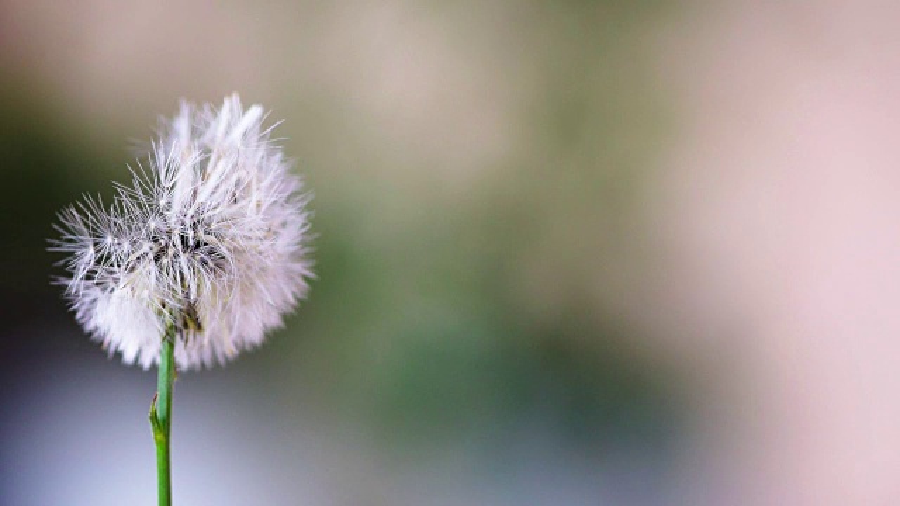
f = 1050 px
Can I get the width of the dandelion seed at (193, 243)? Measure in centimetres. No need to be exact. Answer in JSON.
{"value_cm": 3}
